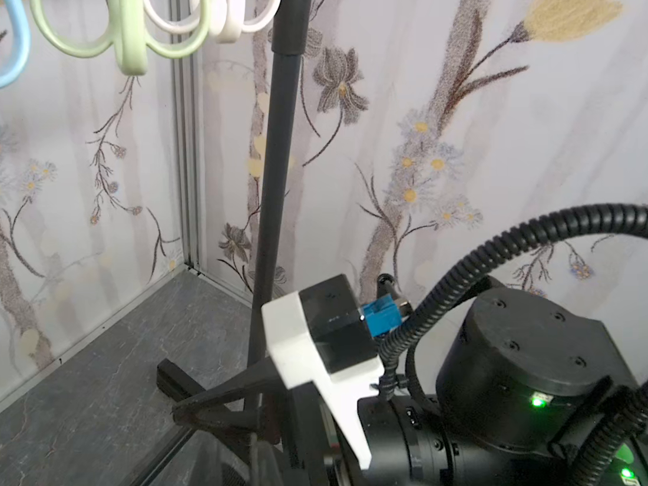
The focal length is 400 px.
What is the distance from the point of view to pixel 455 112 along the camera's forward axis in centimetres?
56.0

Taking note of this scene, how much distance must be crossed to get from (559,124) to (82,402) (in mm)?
752

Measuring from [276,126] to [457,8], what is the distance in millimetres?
311

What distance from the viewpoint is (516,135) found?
54.8cm

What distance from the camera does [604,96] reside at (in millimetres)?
499

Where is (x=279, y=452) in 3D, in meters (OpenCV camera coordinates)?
(-0.026, 0.108, 0.220)

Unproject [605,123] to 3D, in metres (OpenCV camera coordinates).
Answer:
(0.297, -0.124, 0.510)

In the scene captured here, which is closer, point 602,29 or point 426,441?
point 426,441

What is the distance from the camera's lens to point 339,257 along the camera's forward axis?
74.4cm

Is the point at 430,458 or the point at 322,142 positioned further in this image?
the point at 322,142

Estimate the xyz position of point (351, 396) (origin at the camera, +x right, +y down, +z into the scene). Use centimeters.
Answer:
(1.0, 6.3, 18.3)

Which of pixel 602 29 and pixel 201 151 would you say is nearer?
pixel 602 29

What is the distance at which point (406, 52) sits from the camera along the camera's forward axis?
21.51 inches

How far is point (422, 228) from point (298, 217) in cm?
21.0

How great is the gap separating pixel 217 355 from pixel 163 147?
15.50 inches

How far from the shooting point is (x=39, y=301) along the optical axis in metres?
0.584

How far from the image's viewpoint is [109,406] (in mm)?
583

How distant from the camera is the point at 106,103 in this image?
0.587 m

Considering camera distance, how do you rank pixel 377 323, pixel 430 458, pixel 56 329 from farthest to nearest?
pixel 56 329, pixel 430 458, pixel 377 323

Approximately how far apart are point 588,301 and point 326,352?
559 millimetres

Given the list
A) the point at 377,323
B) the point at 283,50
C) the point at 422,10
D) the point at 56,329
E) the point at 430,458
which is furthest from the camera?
the point at 56,329

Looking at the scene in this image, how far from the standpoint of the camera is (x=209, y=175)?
77.3 centimetres

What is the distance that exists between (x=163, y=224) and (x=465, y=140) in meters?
0.587
